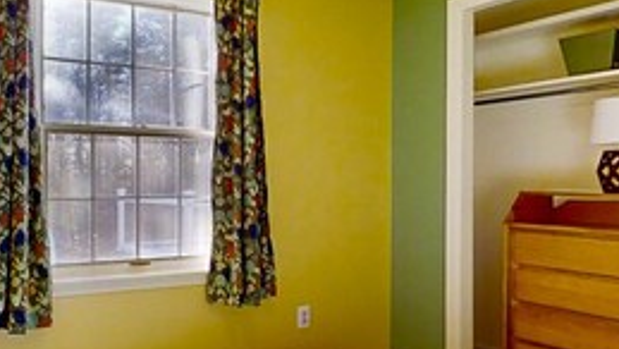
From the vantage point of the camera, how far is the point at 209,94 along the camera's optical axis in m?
2.89

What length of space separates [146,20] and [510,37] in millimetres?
2306

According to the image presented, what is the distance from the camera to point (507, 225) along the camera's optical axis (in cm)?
338

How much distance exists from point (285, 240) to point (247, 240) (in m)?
0.37

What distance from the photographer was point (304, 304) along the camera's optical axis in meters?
3.25

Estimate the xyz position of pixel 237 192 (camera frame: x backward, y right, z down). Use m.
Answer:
(-2.80, -0.38, 0.09)

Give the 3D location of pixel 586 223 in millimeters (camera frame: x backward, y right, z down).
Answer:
(-3467, 1339, 261)

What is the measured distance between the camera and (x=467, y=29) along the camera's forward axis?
3.39 meters

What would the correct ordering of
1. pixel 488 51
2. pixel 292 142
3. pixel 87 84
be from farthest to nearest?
pixel 488 51 > pixel 292 142 > pixel 87 84

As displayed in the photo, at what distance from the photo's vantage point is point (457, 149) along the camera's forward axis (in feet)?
11.1

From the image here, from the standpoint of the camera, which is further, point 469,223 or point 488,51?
point 488,51

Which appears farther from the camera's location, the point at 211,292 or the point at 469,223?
the point at 469,223

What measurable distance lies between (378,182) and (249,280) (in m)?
1.16

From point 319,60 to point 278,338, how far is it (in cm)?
154

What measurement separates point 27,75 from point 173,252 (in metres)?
1.14

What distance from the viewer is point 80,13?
96.5 inches

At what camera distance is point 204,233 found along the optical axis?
2.90 metres

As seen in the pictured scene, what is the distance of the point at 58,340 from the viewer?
91.1 inches

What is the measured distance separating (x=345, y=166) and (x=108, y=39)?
1.56m

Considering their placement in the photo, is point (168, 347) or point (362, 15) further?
point (362, 15)

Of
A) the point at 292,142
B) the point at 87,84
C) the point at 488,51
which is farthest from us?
the point at 488,51

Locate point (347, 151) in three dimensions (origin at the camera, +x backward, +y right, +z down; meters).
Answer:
(-3.48, 0.16, -0.13)

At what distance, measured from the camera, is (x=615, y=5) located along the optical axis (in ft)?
10.3
